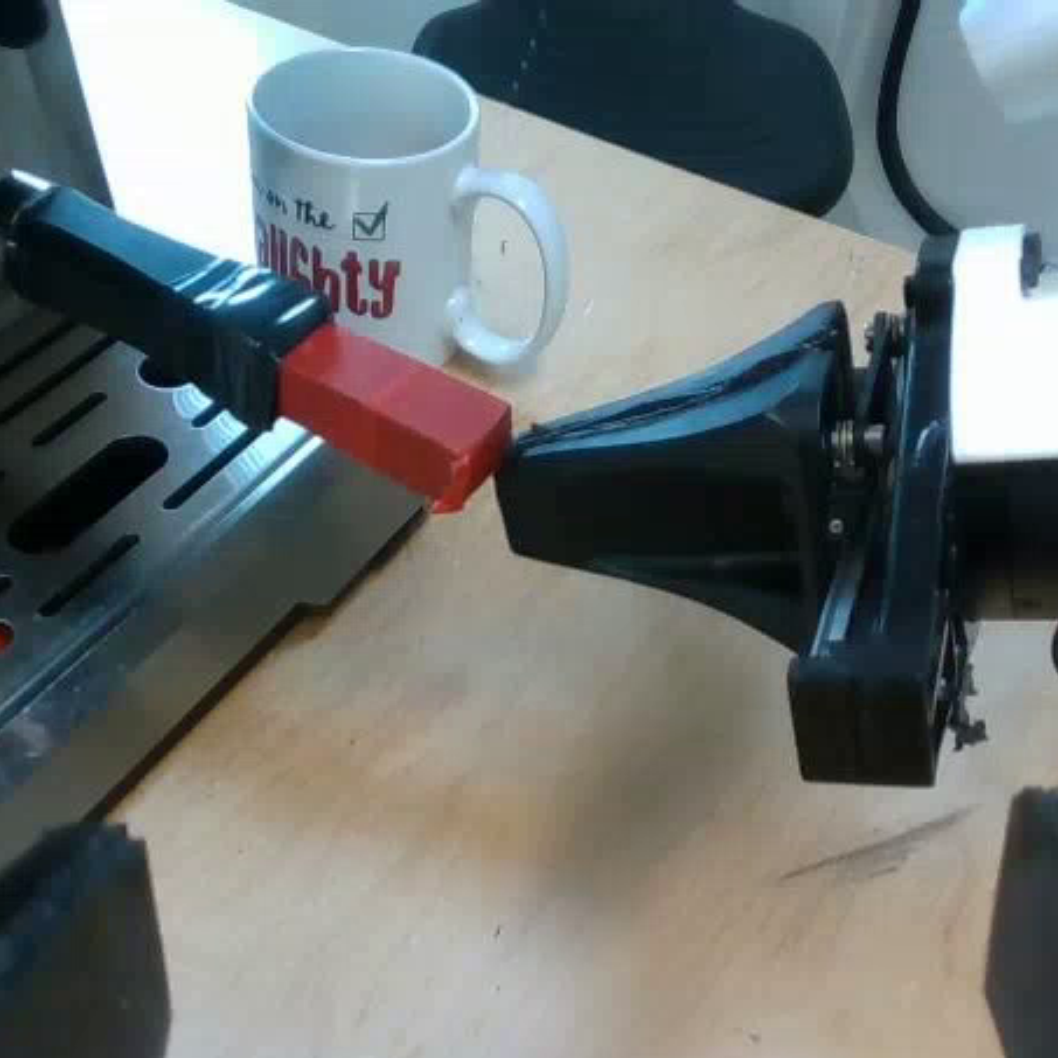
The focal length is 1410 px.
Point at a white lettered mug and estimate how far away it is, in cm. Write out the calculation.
Pixel: (370, 181)
Edges: (255, 207), (552, 207)
Size in pixels = 552 − 255 = 297 px
True size ≈ 10.4 cm
Depth = focal length × true size / size in pixels = 1410 × 10.4 / 297 = 49.4 cm
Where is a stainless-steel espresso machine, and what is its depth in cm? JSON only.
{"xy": [38, 531], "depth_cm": 39.4}
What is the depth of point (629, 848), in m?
0.403
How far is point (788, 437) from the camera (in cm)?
23.9
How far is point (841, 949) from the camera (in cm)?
38.7
